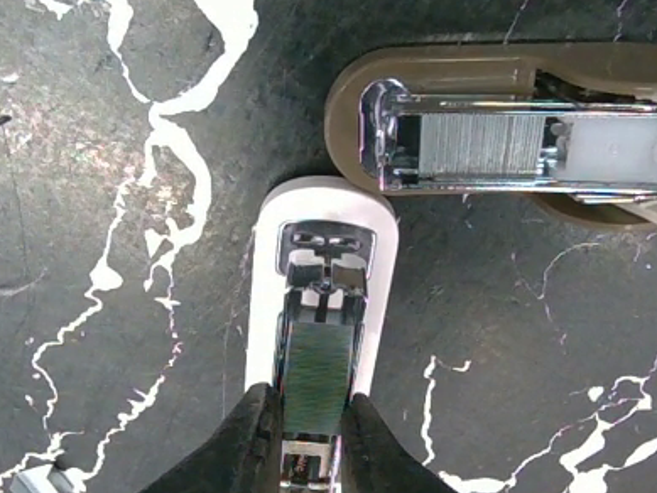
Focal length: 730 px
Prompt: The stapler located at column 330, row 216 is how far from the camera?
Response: roughly 5.8 inches

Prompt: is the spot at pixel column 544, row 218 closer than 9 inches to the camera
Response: yes

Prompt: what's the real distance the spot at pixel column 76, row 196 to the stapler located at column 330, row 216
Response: roughly 2.2 inches

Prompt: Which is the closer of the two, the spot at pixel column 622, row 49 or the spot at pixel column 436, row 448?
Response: the spot at pixel column 622, row 49

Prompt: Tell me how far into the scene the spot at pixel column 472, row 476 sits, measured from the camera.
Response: roughly 7.8 inches

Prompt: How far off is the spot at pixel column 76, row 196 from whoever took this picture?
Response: roughly 6.2 inches

